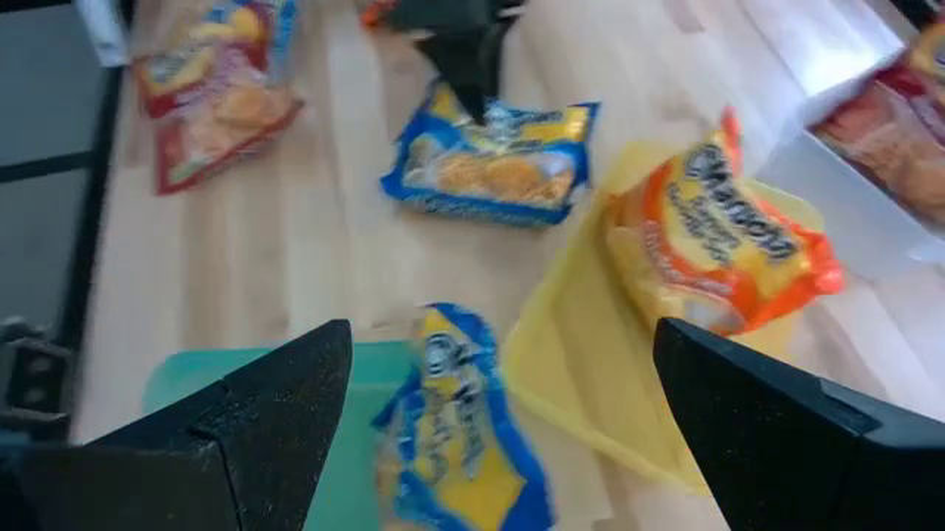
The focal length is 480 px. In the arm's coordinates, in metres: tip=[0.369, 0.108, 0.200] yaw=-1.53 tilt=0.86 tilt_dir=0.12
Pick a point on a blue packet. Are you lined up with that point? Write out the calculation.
Blue packet: pixel (499, 171)
Spot straight below the gripper: (517, 407)
Gap right in the picture: about -0.004 m
Gap up in the picture: about 0.171 m
Picture right, in the arm's axes = (cos(yaw), sin(yaw)) = (cos(-1.53), sin(-1.53)) = (0.041, -0.999)
Picture up, in the arm's axes = (-sin(yaw), cos(yaw)) = (0.999, 0.041)
Move = gap right * picture right + gap up * picture up = -0.004 * (0.041, -0.999) + 0.171 * (0.999, 0.041) = (0.171, 0.011) m
New position = tip + move = (0.369, 0.108) + (0.171, 0.011) = (0.540, 0.119) m
Distance to move = sqrt(0.171^2 + 0.011^2) = 0.171 m
Lined up (within 0.02 m)? 0.171 >= 0.02, so no
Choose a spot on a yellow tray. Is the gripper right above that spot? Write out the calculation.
Yellow tray: pixel (576, 360)
Spot straight below the gripper: (517, 407)
Gap right in the picture: about 0.040 m
Gap up in the picture: about 0.056 m
Picture right, in the arm's axes = (cos(yaw), sin(yaw)) = (cos(-1.53), sin(-1.53)) = (0.041, -0.999)
Picture up, in the arm's axes = (-sin(yaw), cos(yaw)) = (0.999, 0.041)
Move = gap right * picture right + gap up * picture up = 0.040 * (0.041, -0.999) + 0.056 * (0.999, 0.041) = (0.058, -0.038) m
New position = tip + move = (0.369, 0.108) + (0.058, -0.038) = (0.427, 0.070) m
Distance to move = sqrt(0.058^2 + (-0.038)^2) = 0.069 m
Lined up (within 0.02 m)? 0.069 >= 0.02, so no
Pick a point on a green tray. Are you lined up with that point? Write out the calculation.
Green tray: pixel (192, 369)
Spot straight below the gripper: (517, 407)
Gap right in the picture: about -0.212 m
Gap up in the picture: about 0.053 m
Picture right, in the arm's axes = (cos(yaw), sin(yaw)) = (cos(-1.53), sin(-1.53)) = (0.041, -0.999)
Picture up, in the arm's axes = (-sin(yaw), cos(yaw)) = (0.999, 0.041)
Move = gap right * picture right + gap up * picture up = -0.212 * (0.041, -0.999) + 0.053 * (0.999, 0.041) = (0.044, 0.214) m
New position = tip + move = (0.369, 0.108) + (0.044, 0.214) = (0.413, 0.322) m
Distance to move = sqrt(0.044^2 + 0.214^2) = 0.218 m
Lined up (within 0.02 m)? 0.218 >= 0.02, so no
